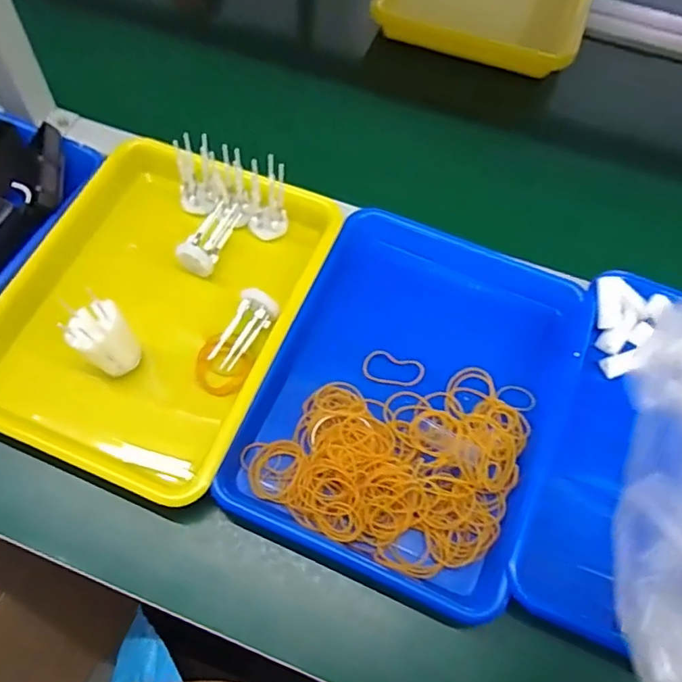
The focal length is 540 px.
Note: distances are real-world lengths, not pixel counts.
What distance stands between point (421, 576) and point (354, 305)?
0.908 feet

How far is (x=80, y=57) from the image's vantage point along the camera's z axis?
2.096ft

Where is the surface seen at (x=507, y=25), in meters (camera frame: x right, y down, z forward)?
(0.239, -0.450, 0.886)

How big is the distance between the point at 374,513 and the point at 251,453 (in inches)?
4.49

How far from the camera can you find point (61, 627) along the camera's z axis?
2.425 ft

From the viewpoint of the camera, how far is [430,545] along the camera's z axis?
42.2 cm

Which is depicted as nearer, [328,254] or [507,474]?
[507,474]

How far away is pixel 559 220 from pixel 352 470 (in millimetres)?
667

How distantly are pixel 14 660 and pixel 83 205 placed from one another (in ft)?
2.137

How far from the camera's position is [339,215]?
0.556 m

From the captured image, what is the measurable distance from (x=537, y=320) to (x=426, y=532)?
9.61 inches

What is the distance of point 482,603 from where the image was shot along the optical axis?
39.0 centimetres

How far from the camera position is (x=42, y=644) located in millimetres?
720

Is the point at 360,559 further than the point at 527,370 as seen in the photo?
No

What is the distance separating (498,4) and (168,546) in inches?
34.37

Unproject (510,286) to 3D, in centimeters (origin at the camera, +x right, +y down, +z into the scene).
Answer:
(16.4, -4.7, 55.6)

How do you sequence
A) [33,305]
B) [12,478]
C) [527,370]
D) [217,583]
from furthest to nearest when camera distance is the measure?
1. [527,370]
2. [33,305]
3. [12,478]
4. [217,583]

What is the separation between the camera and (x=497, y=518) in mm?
438

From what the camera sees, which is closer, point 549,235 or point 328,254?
point 328,254

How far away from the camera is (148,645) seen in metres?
0.517

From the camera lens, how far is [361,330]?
0.579 meters

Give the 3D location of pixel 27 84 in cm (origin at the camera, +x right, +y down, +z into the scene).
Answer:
(-33.3, -26.5, 58.6)

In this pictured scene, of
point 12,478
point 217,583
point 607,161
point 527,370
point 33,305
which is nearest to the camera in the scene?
point 217,583
